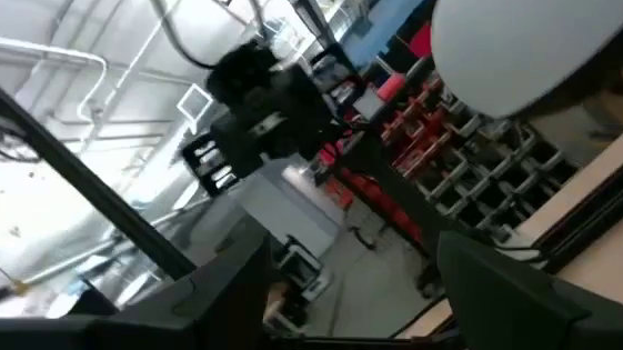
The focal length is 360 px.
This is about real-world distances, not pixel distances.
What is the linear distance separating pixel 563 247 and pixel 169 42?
356.3 cm

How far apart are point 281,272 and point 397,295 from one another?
9.118 ft

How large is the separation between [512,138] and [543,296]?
2257 millimetres

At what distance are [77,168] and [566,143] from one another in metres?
2.538

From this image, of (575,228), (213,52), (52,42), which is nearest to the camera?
(575,228)

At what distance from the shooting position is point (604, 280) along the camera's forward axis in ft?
1.465

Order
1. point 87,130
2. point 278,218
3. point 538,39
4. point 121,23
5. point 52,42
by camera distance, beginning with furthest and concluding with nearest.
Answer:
point 278,218 > point 87,130 > point 121,23 > point 52,42 > point 538,39

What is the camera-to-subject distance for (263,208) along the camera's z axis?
17.895 ft

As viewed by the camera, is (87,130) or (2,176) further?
(87,130)

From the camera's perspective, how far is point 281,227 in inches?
215.15

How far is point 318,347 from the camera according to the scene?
2.026 feet

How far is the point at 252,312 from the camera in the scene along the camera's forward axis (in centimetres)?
8.5

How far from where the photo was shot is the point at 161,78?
3.651 meters

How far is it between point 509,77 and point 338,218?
5.133m

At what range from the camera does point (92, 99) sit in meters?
3.113

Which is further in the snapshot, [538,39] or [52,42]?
[52,42]

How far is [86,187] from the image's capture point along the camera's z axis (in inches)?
25.44

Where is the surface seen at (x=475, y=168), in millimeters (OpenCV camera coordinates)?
(958, -38, 2059)

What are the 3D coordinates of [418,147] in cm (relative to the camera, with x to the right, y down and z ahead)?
(64.9, -16.8, 216.7)

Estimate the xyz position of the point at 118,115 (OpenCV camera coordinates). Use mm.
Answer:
(-1914, -592, 3565)

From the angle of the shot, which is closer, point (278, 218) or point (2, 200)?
point (2, 200)

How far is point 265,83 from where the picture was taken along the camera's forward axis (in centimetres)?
35.1

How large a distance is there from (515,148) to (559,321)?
2.245 metres
